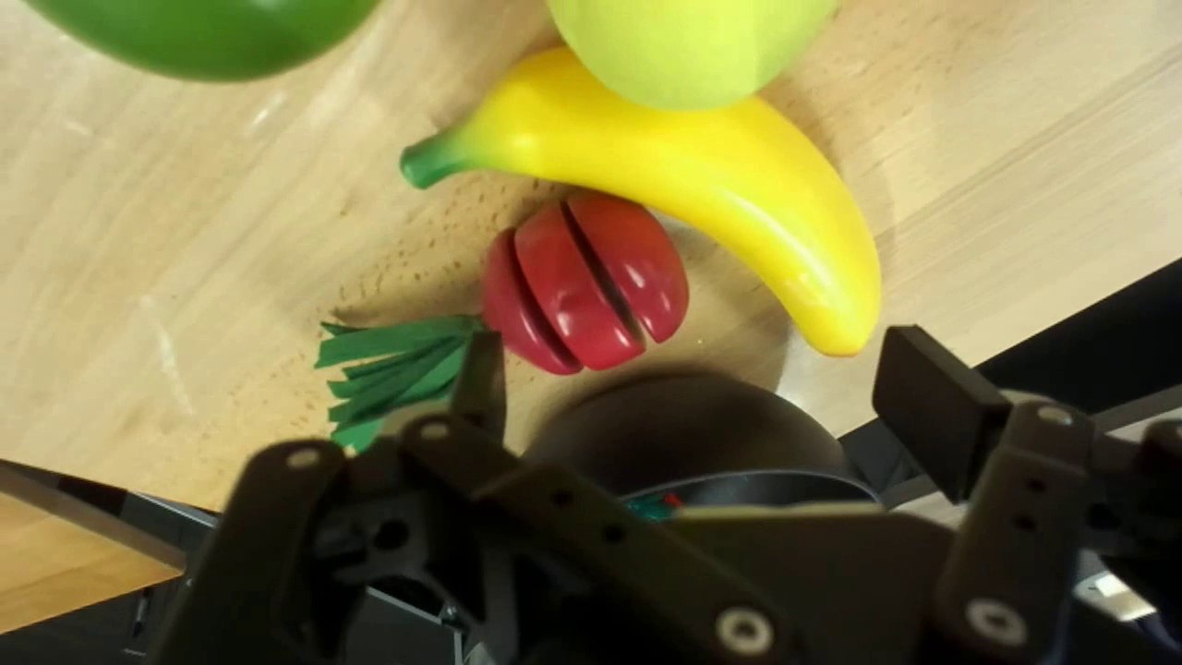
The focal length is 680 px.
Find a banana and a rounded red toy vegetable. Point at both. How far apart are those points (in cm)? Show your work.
Banana: at (724, 167), depth ≈ 16.6 cm
Rounded red toy vegetable: at (584, 273), depth ≈ 18.5 cm
Difference across the image ≈ 4.2 cm
Depth difference = 18.5 - 16.6 = 1.9 cm
Total distance = √(difference across the image² + depth difference²) = √(4.2² + 1.9²) = 4.6 cm
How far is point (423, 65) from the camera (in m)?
0.17
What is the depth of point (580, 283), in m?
0.18
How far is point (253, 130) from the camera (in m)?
0.17
